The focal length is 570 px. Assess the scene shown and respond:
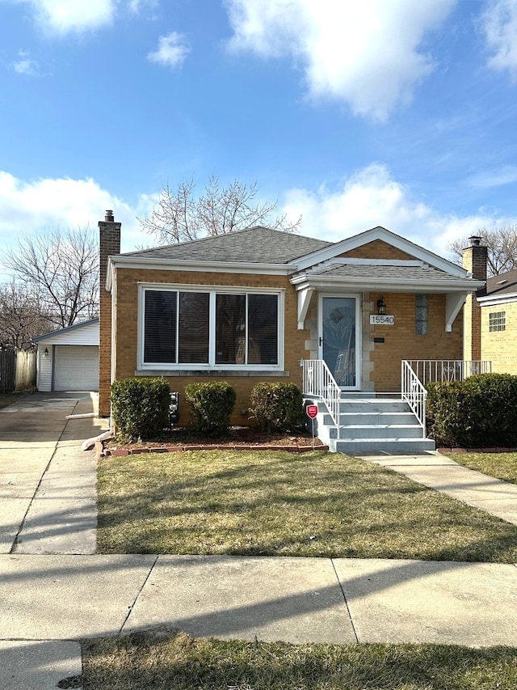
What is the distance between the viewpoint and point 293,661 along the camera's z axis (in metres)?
3.01

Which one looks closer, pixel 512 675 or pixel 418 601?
pixel 512 675

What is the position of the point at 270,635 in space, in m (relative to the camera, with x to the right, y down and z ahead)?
(0.07, 1.69, 3.32)

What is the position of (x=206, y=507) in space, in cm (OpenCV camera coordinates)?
(-55, 172, 604)

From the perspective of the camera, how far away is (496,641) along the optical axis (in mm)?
3281

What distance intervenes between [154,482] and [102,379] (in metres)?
8.58

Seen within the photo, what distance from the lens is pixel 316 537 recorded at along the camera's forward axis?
511 centimetres

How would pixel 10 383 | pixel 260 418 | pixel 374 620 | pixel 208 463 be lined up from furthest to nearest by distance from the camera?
pixel 10 383
pixel 260 418
pixel 208 463
pixel 374 620

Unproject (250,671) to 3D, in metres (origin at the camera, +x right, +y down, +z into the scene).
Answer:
(-0.04, 1.67, 2.92)

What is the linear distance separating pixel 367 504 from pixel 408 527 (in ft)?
2.73

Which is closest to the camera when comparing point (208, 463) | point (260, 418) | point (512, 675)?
point (512, 675)

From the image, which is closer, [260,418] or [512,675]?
[512,675]

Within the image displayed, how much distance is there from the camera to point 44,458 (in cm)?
958

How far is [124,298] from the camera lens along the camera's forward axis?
11336mm

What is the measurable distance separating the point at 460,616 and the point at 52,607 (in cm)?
261

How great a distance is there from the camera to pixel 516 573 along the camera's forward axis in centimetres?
437

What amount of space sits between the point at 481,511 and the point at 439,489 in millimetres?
1015

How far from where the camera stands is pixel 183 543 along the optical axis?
4953mm

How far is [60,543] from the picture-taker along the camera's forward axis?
505cm

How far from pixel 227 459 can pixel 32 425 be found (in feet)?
25.3

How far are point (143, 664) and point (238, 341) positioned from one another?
906cm

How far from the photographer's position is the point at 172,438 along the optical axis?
34.7 feet

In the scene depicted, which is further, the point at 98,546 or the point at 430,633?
the point at 98,546
